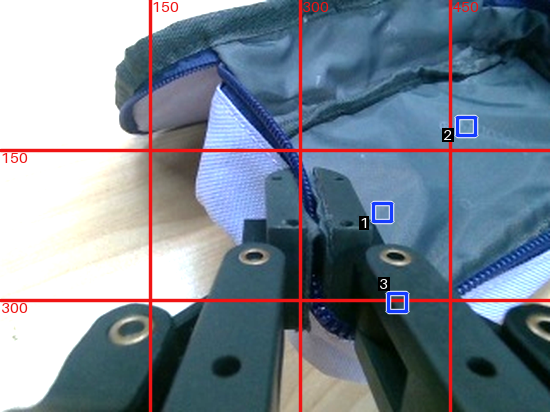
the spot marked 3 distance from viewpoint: 62 mm
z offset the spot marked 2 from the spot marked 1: 45 mm
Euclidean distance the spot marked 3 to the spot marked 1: 85 mm
